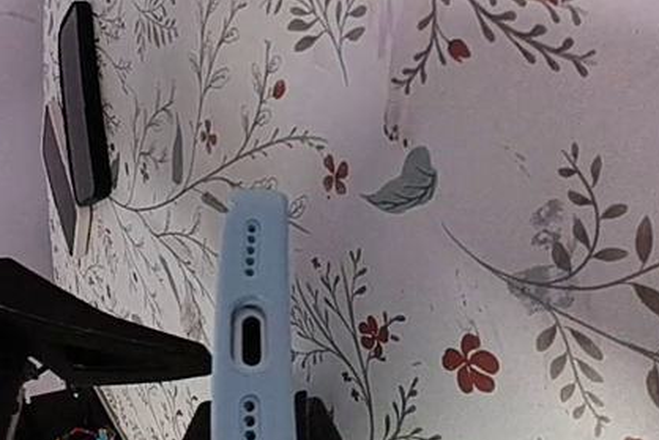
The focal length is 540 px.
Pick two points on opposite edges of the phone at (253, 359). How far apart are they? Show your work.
Real size ~ 1.1 cm
Endpoints: (213, 361), (291, 358)
Size in pixels = sqrt((291 - 213)**2 + (361 - 358)**2) = 78 px
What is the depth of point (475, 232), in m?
0.117
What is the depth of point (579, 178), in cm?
9.4
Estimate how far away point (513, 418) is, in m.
0.107
